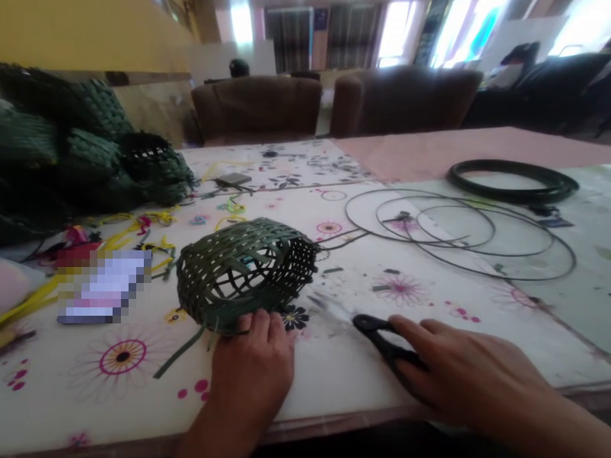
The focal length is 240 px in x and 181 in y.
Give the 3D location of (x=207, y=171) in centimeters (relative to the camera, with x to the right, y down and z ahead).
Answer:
(-33.0, -25.1, 79.2)

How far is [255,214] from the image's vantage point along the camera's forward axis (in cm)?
55.2

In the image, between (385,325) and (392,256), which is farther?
(392,256)

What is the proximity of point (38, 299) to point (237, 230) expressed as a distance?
37.3 centimetres

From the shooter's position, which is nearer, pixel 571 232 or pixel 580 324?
pixel 580 324

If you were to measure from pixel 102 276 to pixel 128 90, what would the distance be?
5.419 ft

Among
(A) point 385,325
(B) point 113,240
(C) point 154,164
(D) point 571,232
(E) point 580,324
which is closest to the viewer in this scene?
(A) point 385,325

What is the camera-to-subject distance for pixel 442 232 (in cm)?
48.9

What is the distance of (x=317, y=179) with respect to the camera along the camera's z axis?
74.1cm

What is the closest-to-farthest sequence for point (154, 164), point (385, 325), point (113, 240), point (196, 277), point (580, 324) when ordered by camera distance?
point (196, 277), point (385, 325), point (580, 324), point (113, 240), point (154, 164)

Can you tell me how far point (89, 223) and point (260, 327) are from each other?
564 mm

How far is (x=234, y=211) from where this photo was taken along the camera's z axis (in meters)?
0.561

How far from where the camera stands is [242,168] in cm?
83.5

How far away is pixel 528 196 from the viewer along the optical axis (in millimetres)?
646

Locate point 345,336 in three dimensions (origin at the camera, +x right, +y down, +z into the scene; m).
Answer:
(0.049, 0.177, 0.283)

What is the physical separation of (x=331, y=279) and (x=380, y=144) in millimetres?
929

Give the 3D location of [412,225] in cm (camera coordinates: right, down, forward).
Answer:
(21.4, -0.6, 50.9)

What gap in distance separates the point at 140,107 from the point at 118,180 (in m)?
1.316

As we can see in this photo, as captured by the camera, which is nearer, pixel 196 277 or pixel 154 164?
pixel 196 277

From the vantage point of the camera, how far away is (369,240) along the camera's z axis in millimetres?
457

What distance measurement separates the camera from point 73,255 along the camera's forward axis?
37.6 cm

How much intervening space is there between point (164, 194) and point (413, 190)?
633 millimetres

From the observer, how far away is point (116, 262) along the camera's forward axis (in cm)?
34.6
